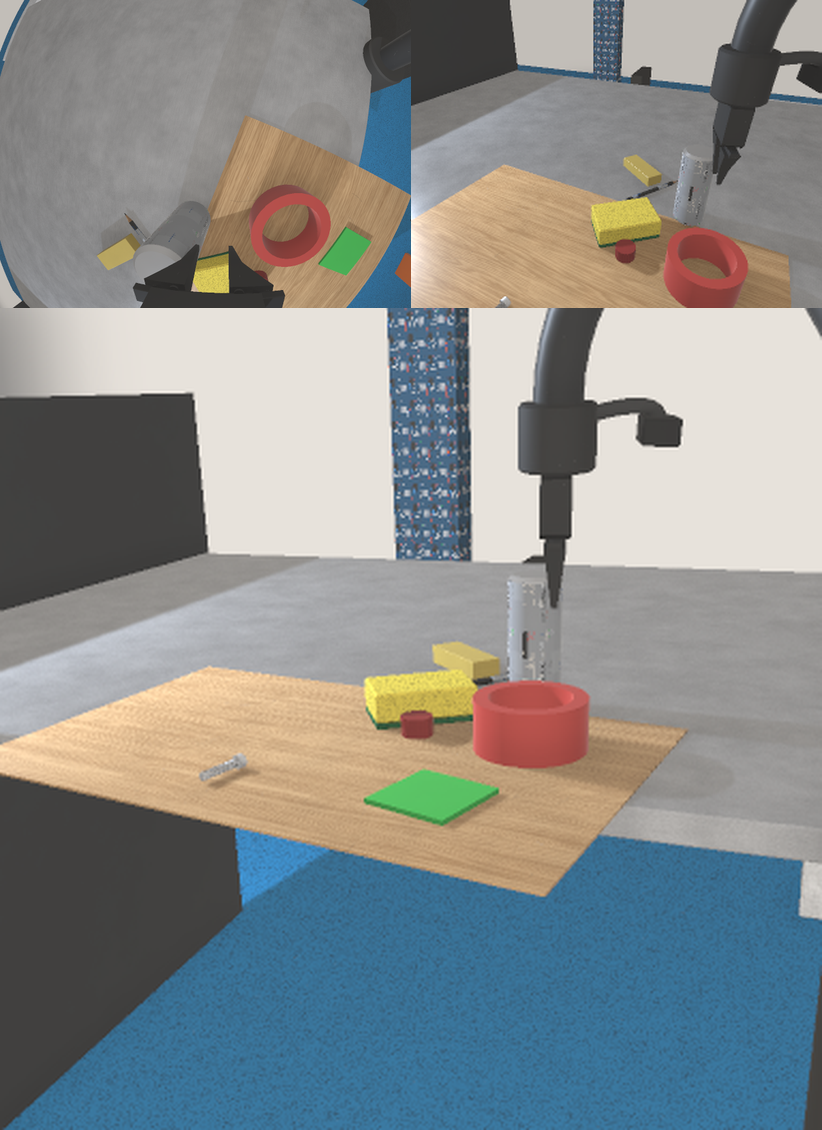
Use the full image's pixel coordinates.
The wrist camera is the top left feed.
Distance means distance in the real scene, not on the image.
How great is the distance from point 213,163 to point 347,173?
201 mm

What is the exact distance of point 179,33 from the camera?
259mm

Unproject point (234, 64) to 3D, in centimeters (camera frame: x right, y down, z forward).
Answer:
(3.9, -12.7, 24.8)

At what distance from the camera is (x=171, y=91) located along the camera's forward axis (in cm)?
26.5

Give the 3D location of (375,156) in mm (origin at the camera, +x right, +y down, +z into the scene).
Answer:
(1158, 20, 936)

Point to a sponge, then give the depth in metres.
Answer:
[212,273], 0.231 metres

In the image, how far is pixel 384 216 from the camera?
8.39 inches

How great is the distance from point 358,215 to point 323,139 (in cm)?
14.4

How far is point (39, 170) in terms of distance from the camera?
330mm

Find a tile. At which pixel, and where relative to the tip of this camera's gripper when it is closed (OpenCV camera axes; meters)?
[345, 252], offset (0.219, 0.086, 0.077)

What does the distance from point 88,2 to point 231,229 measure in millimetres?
561

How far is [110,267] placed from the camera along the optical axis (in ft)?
0.922

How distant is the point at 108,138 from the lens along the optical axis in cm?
28.7

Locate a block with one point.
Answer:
(119, 252)

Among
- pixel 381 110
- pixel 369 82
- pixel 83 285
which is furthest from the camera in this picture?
pixel 381 110

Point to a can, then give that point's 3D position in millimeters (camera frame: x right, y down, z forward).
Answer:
(172, 239), at (-29, 73, 152)

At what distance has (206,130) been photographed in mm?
259

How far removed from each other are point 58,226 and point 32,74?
38.3cm

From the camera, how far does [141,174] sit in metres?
0.279

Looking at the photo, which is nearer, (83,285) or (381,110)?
(83,285)

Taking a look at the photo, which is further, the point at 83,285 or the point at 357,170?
the point at 83,285
